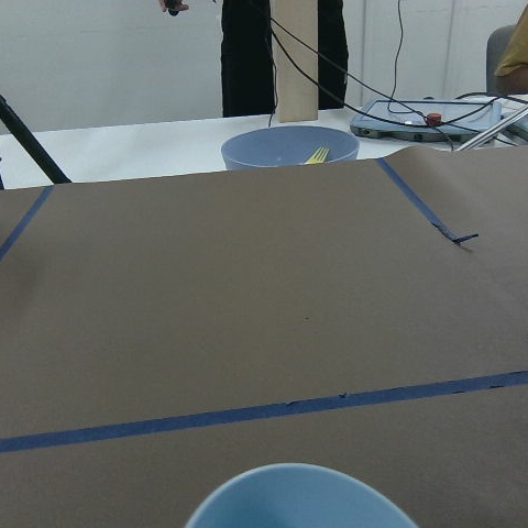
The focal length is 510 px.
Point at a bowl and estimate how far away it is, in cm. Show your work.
Location: (276, 145)
Opposite edges: (221, 150), (357, 140)
Size in pixels = sqrt((357 - 221)^2 + (150 - 140)^2) = 136 px
Actual size: about 19.8 cm
Depth = focal length * actual size / size in pixels = 510 * 19.8 / 136 = 74.2 cm
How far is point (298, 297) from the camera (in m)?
0.38
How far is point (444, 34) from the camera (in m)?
2.38
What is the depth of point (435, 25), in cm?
235.3
